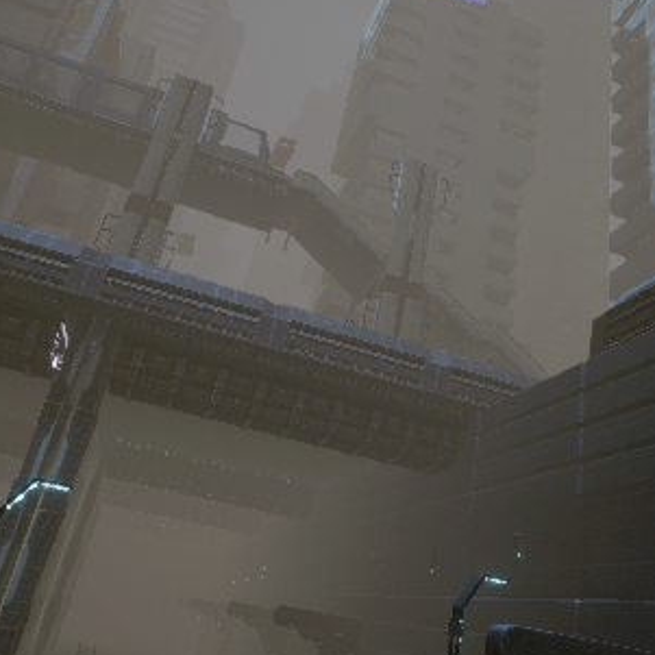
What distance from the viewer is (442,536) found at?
81.1ft

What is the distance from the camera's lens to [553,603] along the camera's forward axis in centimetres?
1713

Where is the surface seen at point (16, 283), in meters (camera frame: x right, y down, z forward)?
(-9.28, -1.39, 21.59)

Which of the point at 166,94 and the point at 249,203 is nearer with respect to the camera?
the point at 166,94

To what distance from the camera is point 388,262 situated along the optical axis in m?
38.6

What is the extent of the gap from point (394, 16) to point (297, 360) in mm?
52723

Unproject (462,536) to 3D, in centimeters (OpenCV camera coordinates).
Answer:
(453, 684, 2325)

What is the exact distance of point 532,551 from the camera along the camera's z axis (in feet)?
62.4

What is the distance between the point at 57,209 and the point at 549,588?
45.7 m

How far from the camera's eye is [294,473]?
40858mm

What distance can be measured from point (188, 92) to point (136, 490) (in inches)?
1203

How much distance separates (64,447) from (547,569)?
14037 mm

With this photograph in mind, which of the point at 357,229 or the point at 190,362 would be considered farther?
the point at 357,229

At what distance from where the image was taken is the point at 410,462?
998 inches

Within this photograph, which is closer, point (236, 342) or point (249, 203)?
point (236, 342)

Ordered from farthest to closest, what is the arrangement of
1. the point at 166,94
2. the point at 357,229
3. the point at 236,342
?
the point at 357,229 > the point at 166,94 > the point at 236,342

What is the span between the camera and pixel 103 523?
72455mm

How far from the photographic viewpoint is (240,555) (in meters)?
62.3

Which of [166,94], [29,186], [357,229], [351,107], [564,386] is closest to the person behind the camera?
[564,386]

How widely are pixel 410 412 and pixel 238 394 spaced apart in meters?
5.90

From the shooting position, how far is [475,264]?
58182 mm

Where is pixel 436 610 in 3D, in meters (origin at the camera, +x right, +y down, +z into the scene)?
(3.63, 9.17, 23.20)

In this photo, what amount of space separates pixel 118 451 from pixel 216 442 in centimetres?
697
